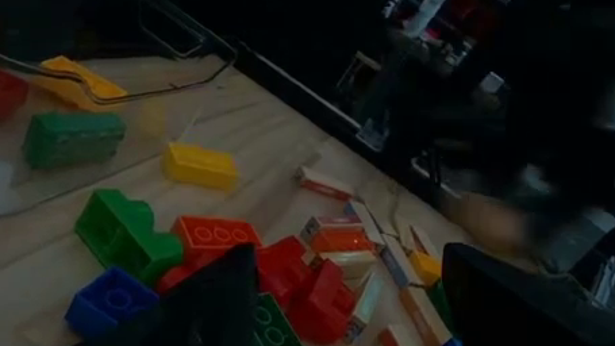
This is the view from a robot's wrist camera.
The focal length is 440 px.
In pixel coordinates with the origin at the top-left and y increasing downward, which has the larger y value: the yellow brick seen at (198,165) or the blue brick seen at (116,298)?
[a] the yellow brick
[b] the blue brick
[b]
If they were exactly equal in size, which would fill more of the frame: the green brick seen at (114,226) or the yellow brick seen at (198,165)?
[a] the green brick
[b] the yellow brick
[a]
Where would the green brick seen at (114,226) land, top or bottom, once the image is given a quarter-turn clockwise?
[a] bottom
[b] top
[b]
